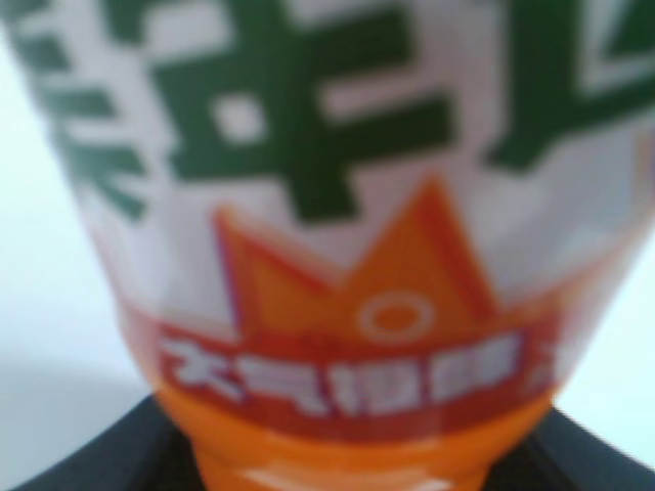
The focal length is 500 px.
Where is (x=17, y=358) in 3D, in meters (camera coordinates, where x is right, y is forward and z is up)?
(-0.115, 0.189, -0.048)

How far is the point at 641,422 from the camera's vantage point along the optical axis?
0.182 meters

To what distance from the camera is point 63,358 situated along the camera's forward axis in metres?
0.189

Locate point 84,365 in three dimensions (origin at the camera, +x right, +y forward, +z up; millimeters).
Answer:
(-90, 188, -51)

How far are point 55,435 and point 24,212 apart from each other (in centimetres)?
11.8

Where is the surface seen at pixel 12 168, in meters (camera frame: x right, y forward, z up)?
(-0.163, 0.263, 0.031)

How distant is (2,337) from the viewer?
19.5 cm

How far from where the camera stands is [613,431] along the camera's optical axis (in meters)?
0.180

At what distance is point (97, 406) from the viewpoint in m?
0.180

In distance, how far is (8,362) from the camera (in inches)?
7.40

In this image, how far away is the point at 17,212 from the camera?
0.242m

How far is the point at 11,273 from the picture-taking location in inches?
8.52

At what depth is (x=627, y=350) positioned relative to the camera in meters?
0.199

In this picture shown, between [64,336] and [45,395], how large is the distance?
0.92 inches
